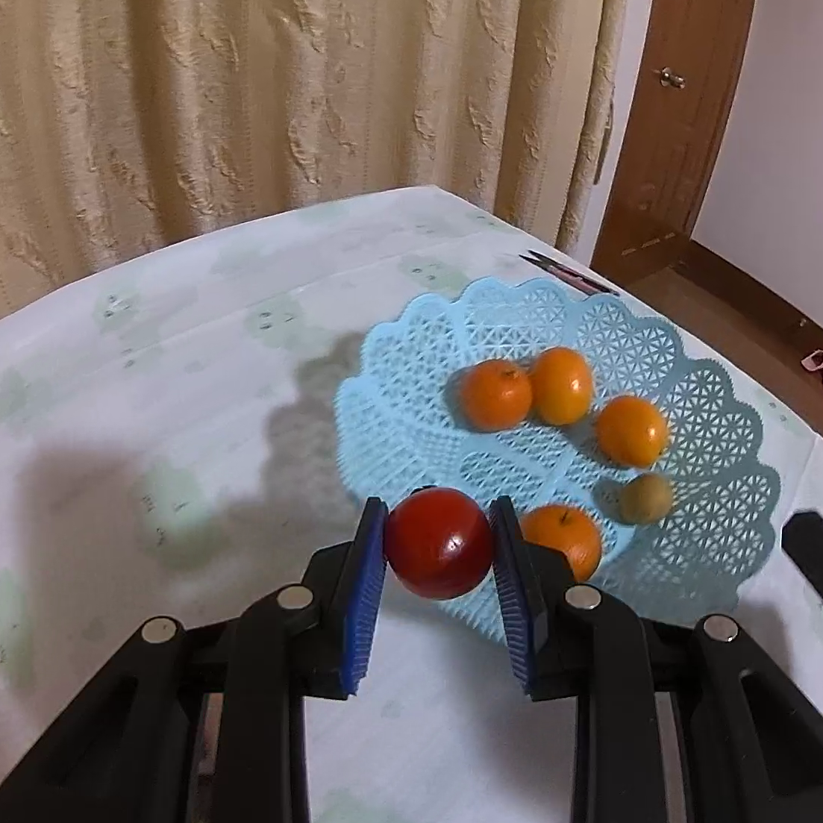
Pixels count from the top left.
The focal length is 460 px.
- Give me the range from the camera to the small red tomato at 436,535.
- 0.105 m.
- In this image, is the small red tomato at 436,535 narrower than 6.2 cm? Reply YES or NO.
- YES.
